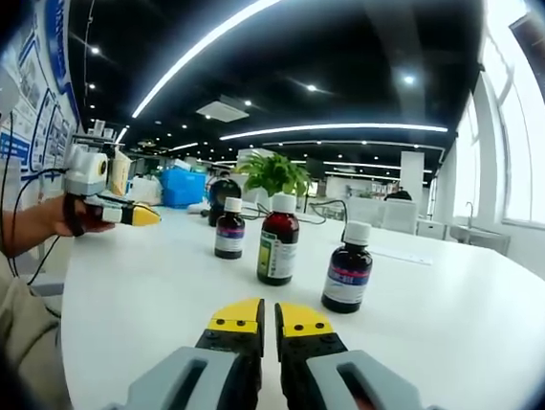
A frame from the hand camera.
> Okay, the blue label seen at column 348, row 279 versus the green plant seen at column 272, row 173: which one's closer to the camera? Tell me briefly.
The blue label is in front.
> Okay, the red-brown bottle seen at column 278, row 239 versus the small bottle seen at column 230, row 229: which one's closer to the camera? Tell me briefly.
The red-brown bottle is in front.
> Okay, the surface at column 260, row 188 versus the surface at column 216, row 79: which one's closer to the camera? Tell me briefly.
The surface at column 260, row 188 is in front.
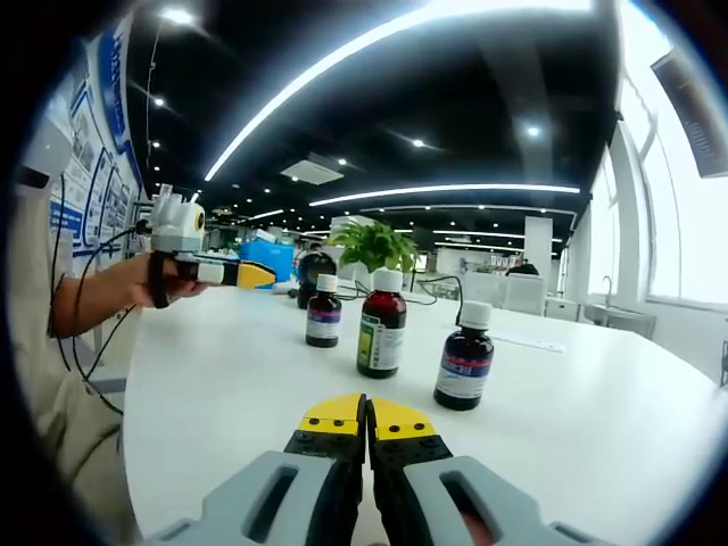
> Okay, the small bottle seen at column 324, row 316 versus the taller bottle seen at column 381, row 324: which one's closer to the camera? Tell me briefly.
The taller bottle is in front.
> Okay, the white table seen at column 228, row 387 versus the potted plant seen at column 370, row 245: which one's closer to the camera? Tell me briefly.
The white table is in front.
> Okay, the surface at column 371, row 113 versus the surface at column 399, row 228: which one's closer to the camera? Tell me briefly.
The surface at column 371, row 113 is in front.
